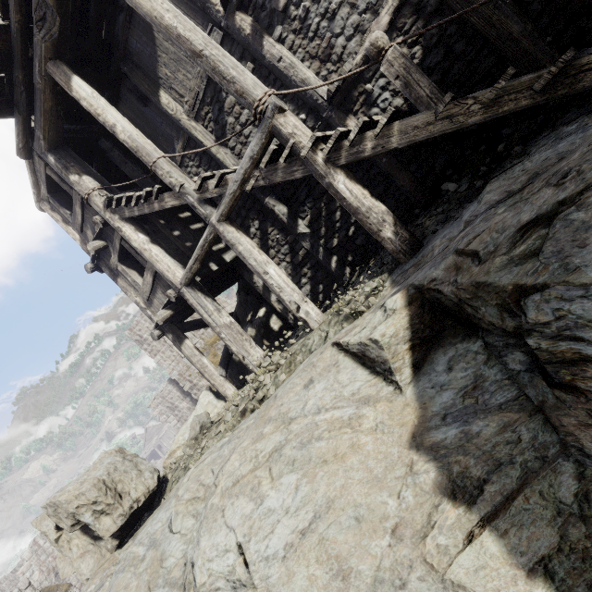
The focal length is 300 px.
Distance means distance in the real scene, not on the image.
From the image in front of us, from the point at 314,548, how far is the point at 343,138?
5.07 meters

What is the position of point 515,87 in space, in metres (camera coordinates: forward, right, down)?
(3.22, 2.39, -2.27)

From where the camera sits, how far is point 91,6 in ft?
22.5

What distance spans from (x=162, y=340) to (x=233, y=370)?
1403cm

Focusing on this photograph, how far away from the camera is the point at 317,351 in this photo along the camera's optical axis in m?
5.30

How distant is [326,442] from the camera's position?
3.40m

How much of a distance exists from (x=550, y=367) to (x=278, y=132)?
445 centimetres

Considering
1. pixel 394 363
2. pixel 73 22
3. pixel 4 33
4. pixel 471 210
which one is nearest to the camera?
pixel 394 363

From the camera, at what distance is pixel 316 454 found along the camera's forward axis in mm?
3361

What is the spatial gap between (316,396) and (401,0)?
6.42 m

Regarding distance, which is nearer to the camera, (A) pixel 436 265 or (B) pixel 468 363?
(B) pixel 468 363

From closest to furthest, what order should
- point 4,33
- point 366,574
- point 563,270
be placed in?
point 563,270 → point 366,574 → point 4,33

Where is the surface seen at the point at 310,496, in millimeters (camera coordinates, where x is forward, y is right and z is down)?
(3068, 149, 2076)

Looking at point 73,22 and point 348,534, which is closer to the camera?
point 348,534

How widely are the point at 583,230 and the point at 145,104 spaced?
9.83 meters

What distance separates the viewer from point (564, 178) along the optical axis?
2.36m

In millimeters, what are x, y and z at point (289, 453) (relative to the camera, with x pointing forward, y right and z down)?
(3588, -84, 1912)

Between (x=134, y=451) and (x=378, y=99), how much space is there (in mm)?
71269

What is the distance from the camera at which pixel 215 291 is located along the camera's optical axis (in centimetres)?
1074

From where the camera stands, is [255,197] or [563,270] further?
[255,197]

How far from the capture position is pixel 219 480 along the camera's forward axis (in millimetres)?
4160

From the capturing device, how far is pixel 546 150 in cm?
313

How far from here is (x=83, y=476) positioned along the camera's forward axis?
676 cm
